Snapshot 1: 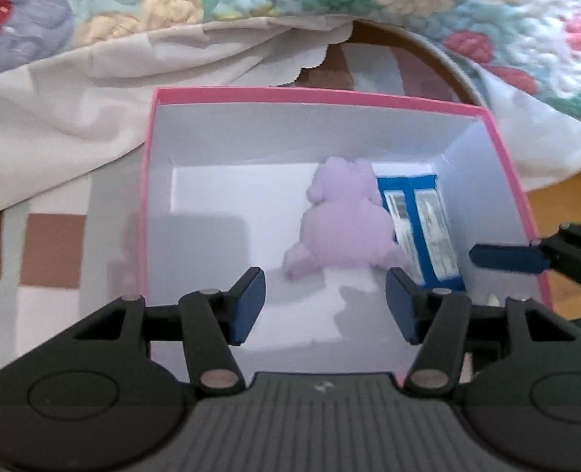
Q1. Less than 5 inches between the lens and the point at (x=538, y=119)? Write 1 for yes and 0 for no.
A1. 0

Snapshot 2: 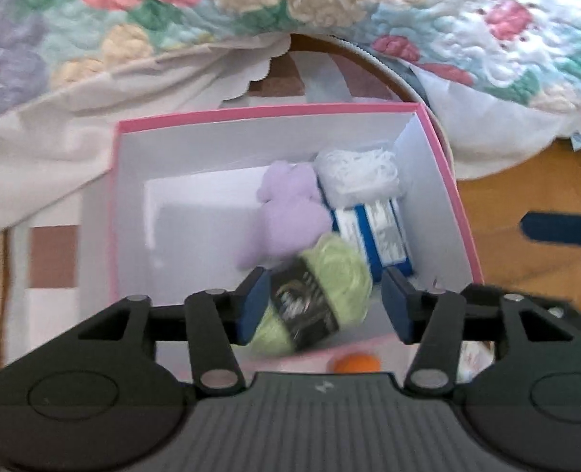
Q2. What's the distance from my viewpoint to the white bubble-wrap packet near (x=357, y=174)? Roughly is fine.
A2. 14 inches

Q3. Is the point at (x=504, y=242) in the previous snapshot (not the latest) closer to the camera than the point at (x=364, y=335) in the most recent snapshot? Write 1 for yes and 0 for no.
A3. 1

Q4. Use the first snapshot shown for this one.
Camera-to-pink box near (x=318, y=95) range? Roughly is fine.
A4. 9 inches

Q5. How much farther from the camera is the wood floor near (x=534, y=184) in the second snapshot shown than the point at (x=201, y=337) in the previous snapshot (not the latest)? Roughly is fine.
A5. 15 inches

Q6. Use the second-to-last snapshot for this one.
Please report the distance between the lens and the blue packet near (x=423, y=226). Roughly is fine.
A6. 13 inches

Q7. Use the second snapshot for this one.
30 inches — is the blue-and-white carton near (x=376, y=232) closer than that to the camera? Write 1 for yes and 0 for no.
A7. 1

